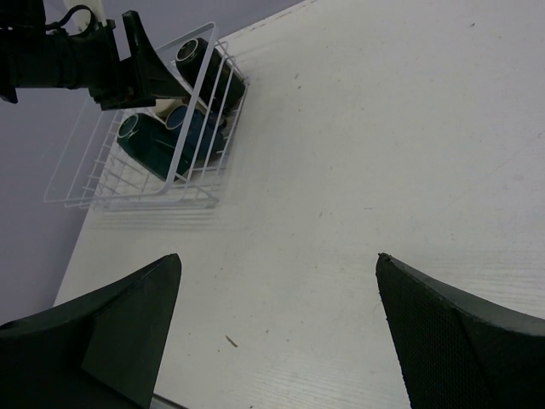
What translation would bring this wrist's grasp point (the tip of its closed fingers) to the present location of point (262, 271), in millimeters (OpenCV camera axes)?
(-21, 63, 294)

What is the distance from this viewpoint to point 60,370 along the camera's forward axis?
0.07 meters

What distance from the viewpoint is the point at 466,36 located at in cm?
39.8

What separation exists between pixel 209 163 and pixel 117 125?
17.06 inches

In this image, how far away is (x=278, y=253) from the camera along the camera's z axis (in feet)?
1.44

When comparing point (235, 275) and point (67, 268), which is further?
point (67, 268)

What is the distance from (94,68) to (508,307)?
0.49 meters

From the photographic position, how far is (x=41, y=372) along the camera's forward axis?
2.44 inches

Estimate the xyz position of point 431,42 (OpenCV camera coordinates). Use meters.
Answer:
(0.193, -0.213, 0.421)

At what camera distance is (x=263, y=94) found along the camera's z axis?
0.57 metres

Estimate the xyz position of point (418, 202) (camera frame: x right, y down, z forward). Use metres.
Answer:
(0.150, -0.008, 0.360)

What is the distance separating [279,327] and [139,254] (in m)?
0.34

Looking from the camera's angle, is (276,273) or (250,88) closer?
(276,273)

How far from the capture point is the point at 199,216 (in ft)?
1.81

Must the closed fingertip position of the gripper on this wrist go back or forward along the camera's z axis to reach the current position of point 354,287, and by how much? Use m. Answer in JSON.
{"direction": "forward", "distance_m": 0.217}

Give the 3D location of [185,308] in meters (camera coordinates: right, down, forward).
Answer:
(-0.141, 0.146, 0.499)

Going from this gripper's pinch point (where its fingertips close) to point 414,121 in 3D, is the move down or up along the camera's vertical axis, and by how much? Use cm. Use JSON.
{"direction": "up", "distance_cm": 12.3}

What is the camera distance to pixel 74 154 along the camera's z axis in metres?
0.81

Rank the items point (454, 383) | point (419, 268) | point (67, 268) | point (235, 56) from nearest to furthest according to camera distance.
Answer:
point (454, 383) → point (419, 268) → point (235, 56) → point (67, 268)

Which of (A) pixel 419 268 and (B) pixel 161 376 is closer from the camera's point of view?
(A) pixel 419 268

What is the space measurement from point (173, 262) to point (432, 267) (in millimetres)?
276

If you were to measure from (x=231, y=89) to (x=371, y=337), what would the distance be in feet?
1.46

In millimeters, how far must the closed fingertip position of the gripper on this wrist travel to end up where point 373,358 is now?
242

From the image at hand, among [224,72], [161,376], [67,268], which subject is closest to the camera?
[161,376]

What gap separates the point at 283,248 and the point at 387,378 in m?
0.19

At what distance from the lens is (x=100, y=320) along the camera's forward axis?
82 millimetres

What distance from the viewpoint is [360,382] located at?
12.96 inches
